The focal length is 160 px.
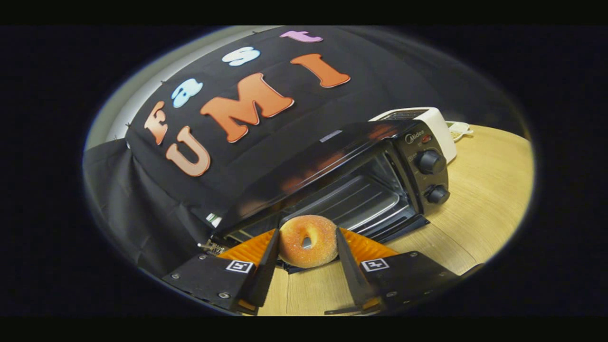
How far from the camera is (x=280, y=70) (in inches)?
20.39

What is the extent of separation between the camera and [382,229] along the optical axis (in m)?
0.21

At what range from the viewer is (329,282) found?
0.20m

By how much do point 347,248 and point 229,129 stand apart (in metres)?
0.74

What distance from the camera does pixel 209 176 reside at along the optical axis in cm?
73.6

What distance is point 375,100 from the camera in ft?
1.93

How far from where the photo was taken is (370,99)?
58.7 cm

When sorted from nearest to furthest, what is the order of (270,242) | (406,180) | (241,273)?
(241,273) → (270,242) → (406,180)

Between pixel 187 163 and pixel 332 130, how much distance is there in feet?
2.67

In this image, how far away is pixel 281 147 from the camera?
688 mm

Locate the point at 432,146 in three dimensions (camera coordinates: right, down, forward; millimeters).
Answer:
(152, -43, 142)

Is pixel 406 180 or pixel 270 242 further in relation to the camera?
pixel 406 180

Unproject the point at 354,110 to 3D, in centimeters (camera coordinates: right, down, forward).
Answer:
(20.5, -34.2, 61.6)

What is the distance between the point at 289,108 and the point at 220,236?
24.08 inches

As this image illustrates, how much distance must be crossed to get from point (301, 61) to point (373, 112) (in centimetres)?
43.0

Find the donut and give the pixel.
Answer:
(308, 241)

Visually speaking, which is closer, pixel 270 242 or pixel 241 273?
pixel 241 273

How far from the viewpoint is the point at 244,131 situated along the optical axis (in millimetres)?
644
